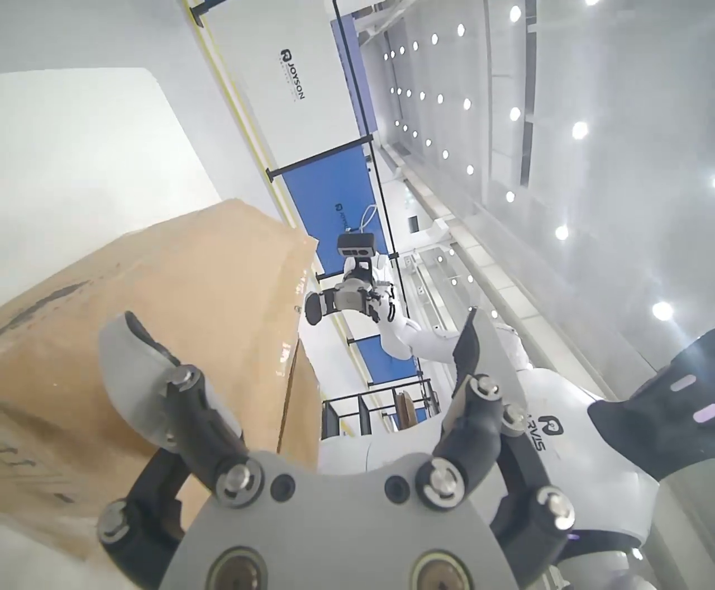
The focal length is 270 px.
Along the viewing direction, how far away is the spot at pixel (418, 62)? Answer in metres. Use a full sentence. Answer: By my estimate, the spot at pixel (418, 62) is 5.79 m from the camera.
Along the viewing direction, how far away is the spot at pixel (163, 357)? Answer in metres. Use a full sentence. Answer: By my estimate, the spot at pixel (163, 357) is 0.08 m from the camera.
Along the viewing direction, how far away is the spot at pixel (275, 70)? Answer in metres. Use a full sentence. Answer: By my estimate, the spot at pixel (275, 70) is 2.21 m from the camera.
Along the viewing direction, how far away is the spot at pixel (413, 341)? Answer in metres. Use a full sentence. Answer: By my estimate, the spot at pixel (413, 341) is 0.62 m from the camera.
Along the viewing direction, how far away is the spot at pixel (349, 329)? Answer in metres. Use a full sentence. Answer: By my estimate, the spot at pixel (349, 329) is 4.34 m from the camera.
Along the viewing direction, how far away is the spot at pixel (74, 245)? Answer in metres. Use a full sentence. Answer: By my estimate, the spot at pixel (74, 245) is 0.28 m from the camera.
